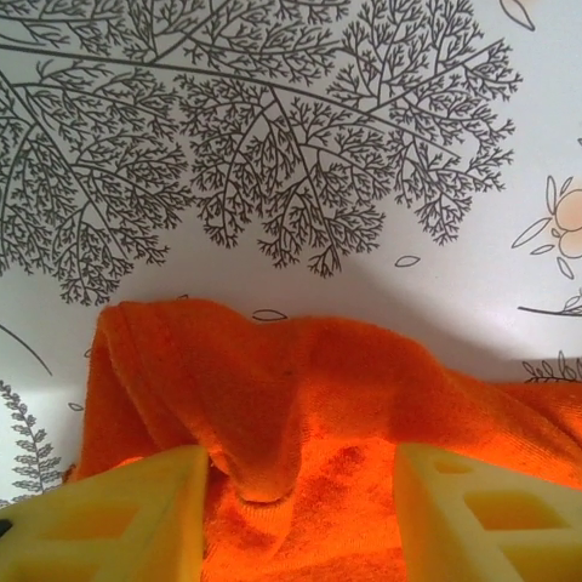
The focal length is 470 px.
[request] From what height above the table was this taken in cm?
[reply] 9.9 centimetres
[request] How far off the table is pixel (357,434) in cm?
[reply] 1.7 centimetres
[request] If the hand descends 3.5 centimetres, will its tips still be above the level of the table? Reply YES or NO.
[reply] NO
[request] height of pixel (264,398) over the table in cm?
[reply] 1.8 centimetres
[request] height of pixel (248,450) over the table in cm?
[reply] 2.3 centimetres
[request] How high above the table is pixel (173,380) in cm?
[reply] 1.5 centimetres
